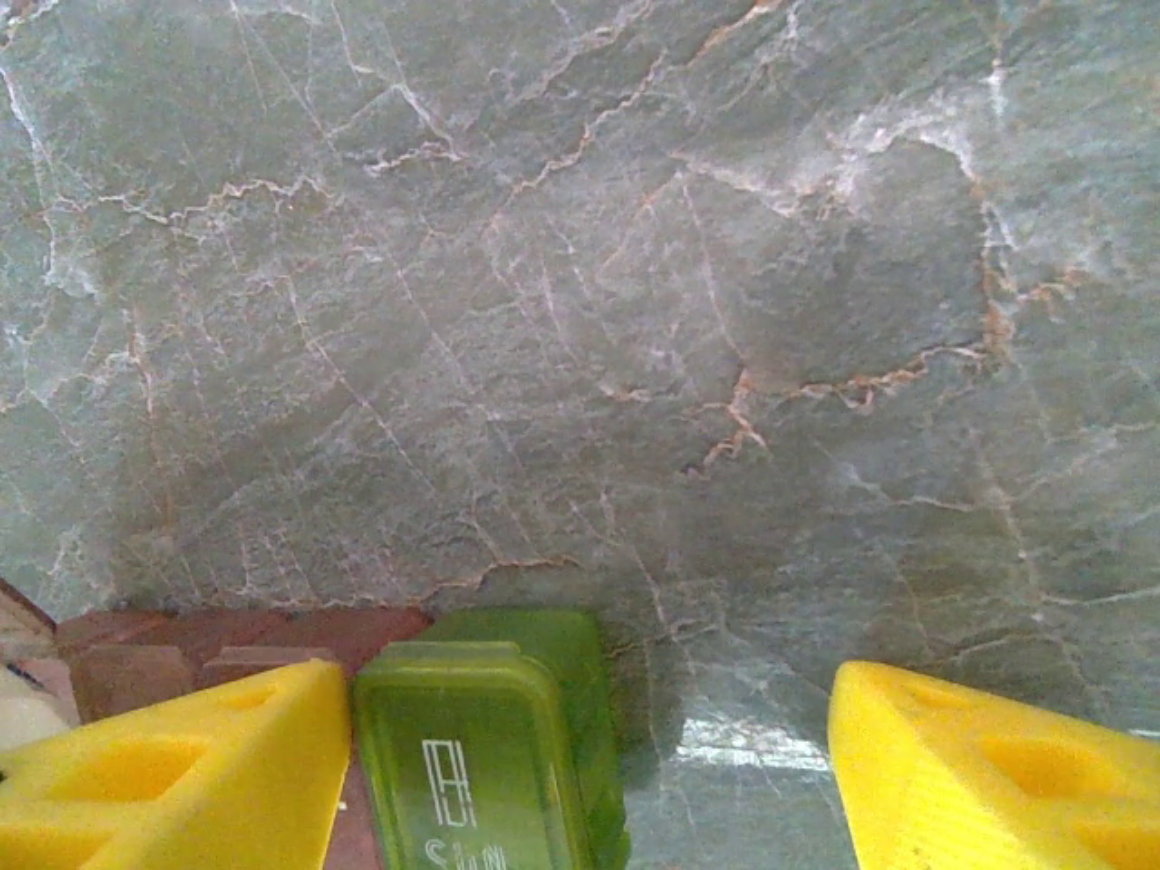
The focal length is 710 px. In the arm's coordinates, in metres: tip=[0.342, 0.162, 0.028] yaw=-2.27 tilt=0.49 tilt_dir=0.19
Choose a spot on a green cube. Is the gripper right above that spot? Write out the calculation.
Green cube: at (481, 744)
Where the gripper would land: (590, 695)
Error right in the picture ≈ -0.009 m
Error up in the picture ≈ -0.003 m
Picture right, in the arm's axes = (cos(yaw), sin(yaw)) = (cos(-2.27), sin(-2.27)) = (-0.644, -0.765)
Picture up, in the arm's axes = (-sin(yaw), cos(yaw)) = (0.765, -0.644)
Move = error right × picture right + error up × picture up = -0.009 × (-0.644, -0.765) + (-0.003) × (0.765, -0.644) = (0.004, 0.009) m
Goal = tip + move = (0.342, 0.162) + (0.004, 0.009) = (0.346, 0.171) m
Distance to move = √(0.004² + 0.009²) = 0.010 m
Lined up (within 0.02 m)? 0.010 < 0.02, so yes
